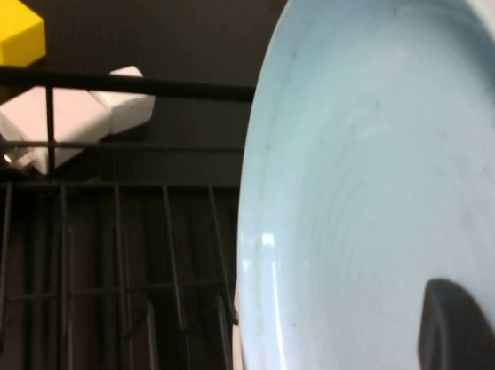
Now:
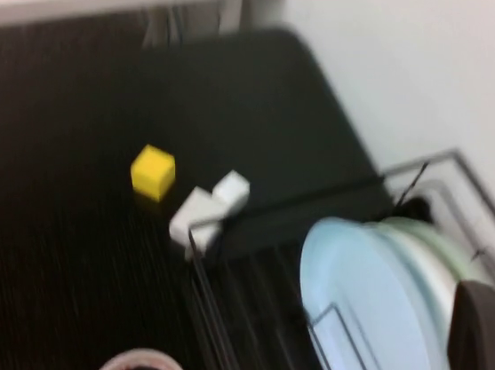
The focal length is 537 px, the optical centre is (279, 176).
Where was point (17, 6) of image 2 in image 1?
out of view
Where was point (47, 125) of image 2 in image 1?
out of view
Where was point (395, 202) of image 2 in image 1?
hidden
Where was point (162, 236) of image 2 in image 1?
out of view
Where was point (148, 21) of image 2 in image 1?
out of view
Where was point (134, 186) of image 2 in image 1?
out of view
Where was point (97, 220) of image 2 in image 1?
out of view
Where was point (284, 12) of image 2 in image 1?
out of view
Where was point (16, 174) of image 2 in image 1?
out of view
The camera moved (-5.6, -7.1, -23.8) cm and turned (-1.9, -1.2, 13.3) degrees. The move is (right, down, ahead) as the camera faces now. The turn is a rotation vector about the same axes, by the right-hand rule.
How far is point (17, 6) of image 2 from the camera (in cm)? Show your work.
Same point in image 1: out of view, so can't triangulate
Estimated depth ≈ 75.4 cm
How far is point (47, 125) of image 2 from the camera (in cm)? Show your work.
Same point in image 1: out of view, so can't triangulate
Estimated depth ≈ 65.8 cm
